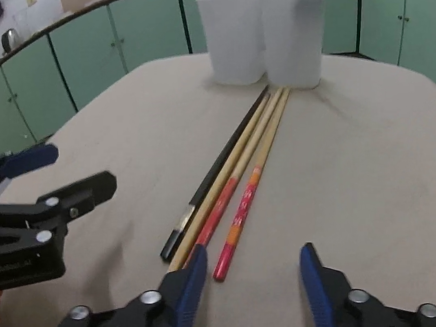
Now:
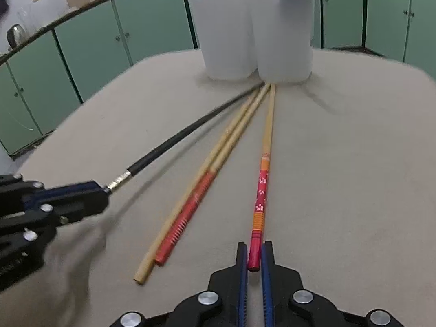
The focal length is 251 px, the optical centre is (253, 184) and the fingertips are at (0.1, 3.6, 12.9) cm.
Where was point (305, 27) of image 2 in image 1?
[317, 32]
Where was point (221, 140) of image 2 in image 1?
[239, 145]
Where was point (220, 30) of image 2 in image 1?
[230, 33]
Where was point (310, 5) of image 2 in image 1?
[321, 9]
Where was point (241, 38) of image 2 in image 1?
[251, 42]
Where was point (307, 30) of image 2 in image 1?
[319, 35]
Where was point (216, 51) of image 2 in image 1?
[225, 55]
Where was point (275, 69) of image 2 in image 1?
[285, 74]
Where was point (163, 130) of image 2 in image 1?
[172, 135]
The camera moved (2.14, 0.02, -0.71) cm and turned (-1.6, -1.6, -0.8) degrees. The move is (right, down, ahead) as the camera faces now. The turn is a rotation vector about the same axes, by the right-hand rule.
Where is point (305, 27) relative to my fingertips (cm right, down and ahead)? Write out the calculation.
Same point in image 1: (317, 32)
Lens distortion: too large to triangulate
Depth: about 23.3 cm
Right of the camera: about 5.7 cm
Down from the camera: about -17.3 cm
Offset = (right, down, depth) - fingertips = (5.7, -17.3, 23.3) - (0.1, 3.6, 12.9) = (5.6, -20.9, 10.4) cm
Between the fingers? no
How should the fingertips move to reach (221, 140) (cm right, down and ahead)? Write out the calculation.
Same point in image 1: (239, 145)
Lens distortion: small
With the camera's turn undone = (239, 145) rotated by (1.6, 1.6, 0.8) degrees = (247, 138)
Disparity in x = 247 - 221 = 26 px
Pixels from centre = 247 - 253 = -6 px
Depth = (focal length * move right - pixels from centre * move ahead) / disparity = (251 * 2.14 - (-6) * (-0.71)) / 26 = (537.14 - 4.26) / 26 = 532.88 / 26 = 20.5 cm
Right of the camera = (x - centre x) * depth / focal length = (221 - 253) * 20.5 / 251 = -2.6 cm
Down from the camera = (y - centre y) * depth / focal length = (140 - 184) * 20.5 / 251 = -3.6 cm
Offset = (right, down, depth) - fingertips = (-2.6, -3.6, 20.5) - (0.1, 3.6, 12.9) = (-2.7, -7.2, 7.6) cm
Between the fingers? no
